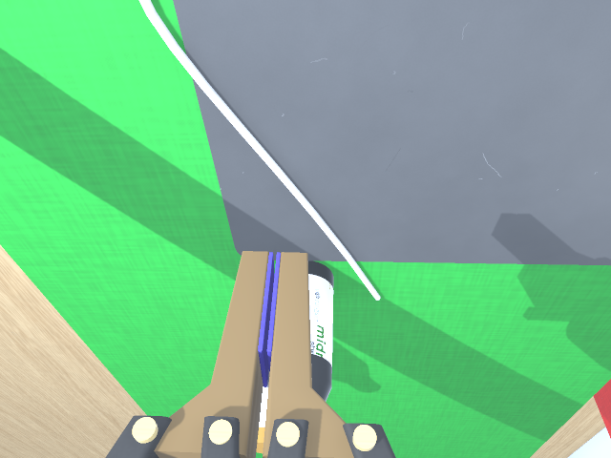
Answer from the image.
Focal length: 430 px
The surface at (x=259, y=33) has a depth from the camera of 23.8 centimeters.
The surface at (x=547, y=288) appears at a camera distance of 39.0 centimeters.
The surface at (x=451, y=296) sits 40.7 centimeters from the camera.
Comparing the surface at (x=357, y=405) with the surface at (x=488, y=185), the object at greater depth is the surface at (x=357, y=405).
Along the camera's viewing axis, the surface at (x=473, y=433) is 66.0 centimeters out.
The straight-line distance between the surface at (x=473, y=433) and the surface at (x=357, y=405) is 20.3 centimeters.
